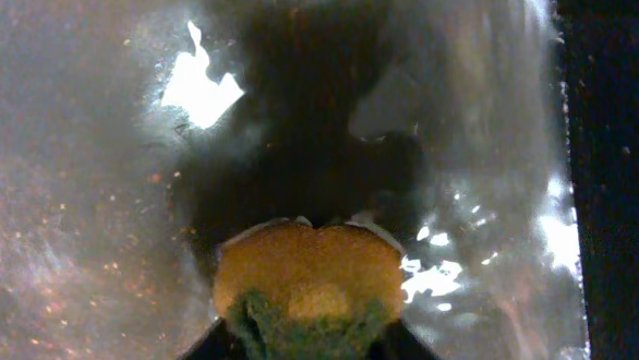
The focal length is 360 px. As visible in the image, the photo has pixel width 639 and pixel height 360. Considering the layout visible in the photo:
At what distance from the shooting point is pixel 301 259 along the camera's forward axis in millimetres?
80

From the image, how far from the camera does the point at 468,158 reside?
84mm

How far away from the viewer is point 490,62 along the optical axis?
0.249ft

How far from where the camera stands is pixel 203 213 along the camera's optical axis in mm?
87

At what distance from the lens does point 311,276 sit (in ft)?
0.255

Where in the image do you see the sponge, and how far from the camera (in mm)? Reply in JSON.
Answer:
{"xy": [296, 271], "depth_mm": 79}

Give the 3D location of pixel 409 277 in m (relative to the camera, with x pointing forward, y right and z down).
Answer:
(0.097, 0.024, 0.027)

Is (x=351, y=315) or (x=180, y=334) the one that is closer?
(x=351, y=315)

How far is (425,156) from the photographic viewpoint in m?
0.083

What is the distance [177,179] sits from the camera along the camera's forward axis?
0.272ft

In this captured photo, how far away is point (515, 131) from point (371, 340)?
0.056m

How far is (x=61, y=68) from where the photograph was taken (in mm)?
72

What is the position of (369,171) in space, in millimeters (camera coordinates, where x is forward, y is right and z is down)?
(85, 12, -2)

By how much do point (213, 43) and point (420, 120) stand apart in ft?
0.157

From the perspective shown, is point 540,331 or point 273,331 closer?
point 273,331

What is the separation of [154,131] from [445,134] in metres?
0.066

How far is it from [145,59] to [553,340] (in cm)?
13.1
